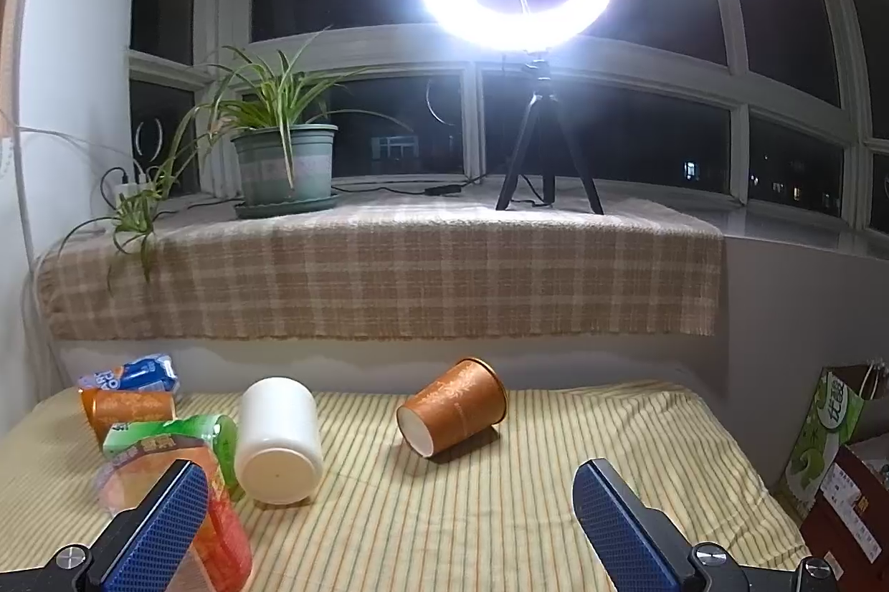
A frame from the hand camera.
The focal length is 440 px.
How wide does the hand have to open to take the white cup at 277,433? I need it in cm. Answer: Just about 6.3 cm.
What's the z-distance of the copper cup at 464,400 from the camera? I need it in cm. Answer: Close to 37.6 cm.
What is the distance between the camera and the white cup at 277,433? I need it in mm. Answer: Around 315 mm.
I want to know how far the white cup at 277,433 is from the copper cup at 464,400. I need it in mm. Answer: About 160 mm.
